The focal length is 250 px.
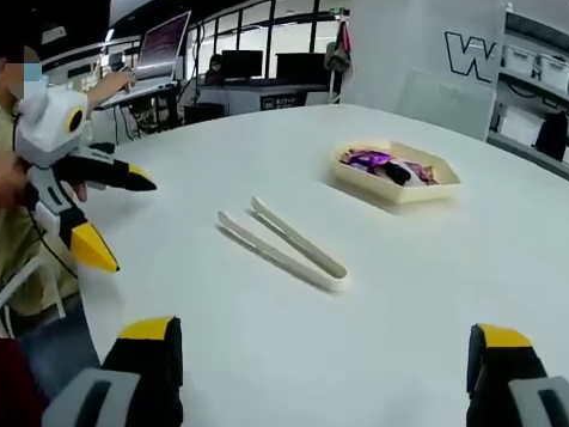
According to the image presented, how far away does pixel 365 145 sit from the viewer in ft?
1.409

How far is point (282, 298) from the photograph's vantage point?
182 mm

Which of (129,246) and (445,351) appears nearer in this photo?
(445,351)

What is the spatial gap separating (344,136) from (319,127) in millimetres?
106

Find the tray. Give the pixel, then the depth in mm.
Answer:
[395, 174], 303 mm

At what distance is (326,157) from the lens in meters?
0.444

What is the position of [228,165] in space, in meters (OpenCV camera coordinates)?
(-0.093, -0.078, 0.403)

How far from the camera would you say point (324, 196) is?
0.315 metres

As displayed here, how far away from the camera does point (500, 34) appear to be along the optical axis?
94.3cm

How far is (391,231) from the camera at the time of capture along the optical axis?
0.826 feet

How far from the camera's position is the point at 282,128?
2.070 ft

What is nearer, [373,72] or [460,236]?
[460,236]

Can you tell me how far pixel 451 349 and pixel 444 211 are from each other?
0.215m

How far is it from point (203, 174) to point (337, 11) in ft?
11.687

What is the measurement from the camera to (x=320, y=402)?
4.43 inches

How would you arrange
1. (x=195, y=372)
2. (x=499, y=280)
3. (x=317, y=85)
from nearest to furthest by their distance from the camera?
(x=195, y=372), (x=499, y=280), (x=317, y=85)

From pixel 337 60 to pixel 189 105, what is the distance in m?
1.640

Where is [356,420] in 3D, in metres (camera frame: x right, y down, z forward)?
(0.034, 0.116, 0.100)
